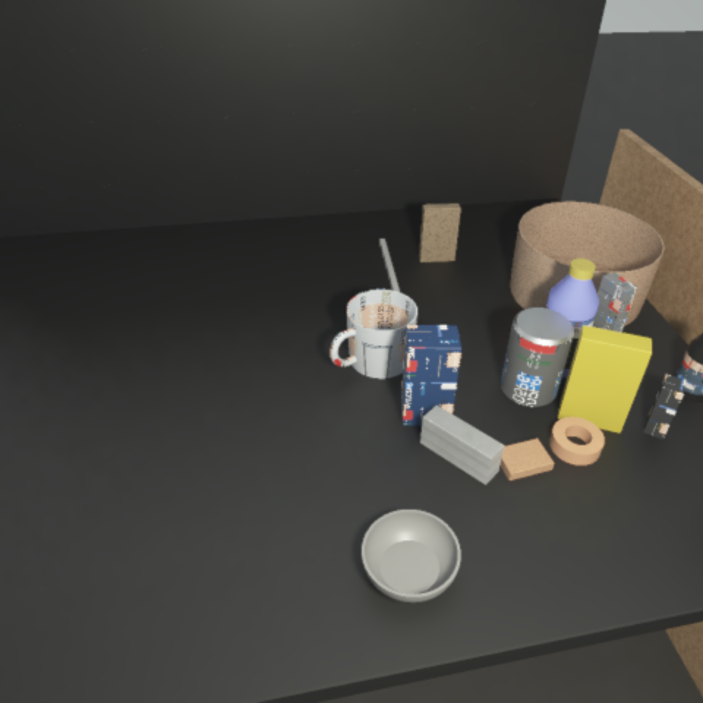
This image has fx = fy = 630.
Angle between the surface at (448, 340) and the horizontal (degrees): 1
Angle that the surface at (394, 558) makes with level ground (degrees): 0
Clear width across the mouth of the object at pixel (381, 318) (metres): 0.089
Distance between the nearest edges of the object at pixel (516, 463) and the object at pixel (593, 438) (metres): 0.016
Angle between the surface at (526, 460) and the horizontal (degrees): 1
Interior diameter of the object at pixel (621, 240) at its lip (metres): 0.208
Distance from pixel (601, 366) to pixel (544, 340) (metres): 0.071
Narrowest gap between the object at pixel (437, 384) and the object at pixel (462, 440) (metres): 0.009
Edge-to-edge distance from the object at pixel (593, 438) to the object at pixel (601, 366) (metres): 0.009
